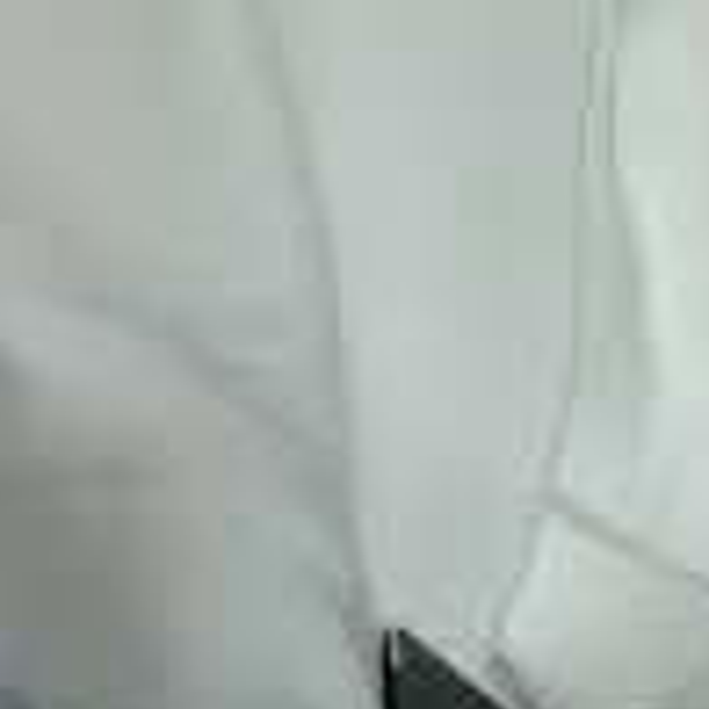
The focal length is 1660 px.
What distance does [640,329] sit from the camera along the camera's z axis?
0.430 m

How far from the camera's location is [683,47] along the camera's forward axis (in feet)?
1.370

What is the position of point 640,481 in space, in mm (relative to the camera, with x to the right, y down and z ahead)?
(76, 34, 441)

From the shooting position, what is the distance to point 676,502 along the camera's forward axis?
1.467 ft

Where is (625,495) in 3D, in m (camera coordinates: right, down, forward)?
(0.072, 0.038, 0.442)

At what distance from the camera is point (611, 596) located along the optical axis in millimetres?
454

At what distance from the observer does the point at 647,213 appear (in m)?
0.427

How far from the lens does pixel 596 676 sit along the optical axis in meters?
0.462

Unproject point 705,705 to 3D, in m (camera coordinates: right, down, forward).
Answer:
(0.101, 0.101, 0.472)

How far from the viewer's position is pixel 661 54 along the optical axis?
1.369 ft

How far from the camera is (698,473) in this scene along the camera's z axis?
17.57 inches

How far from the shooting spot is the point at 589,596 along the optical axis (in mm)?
454
